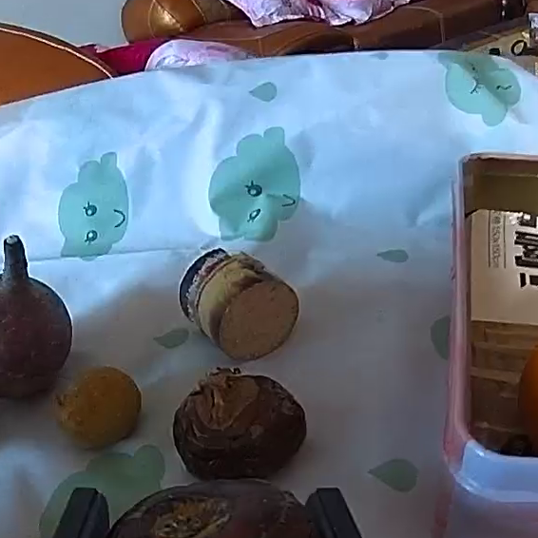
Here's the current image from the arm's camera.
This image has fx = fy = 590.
If the gripper fingers can only open to 1 centimetre, is the small yellow fruit seen at (x=98, y=405) narrow enough to fit between them?
Answer: No.
Does the small yellow fruit seen at (x=98, y=405) need to be pushed right or left to be horizontally centred in the photo?
Answer: Right.
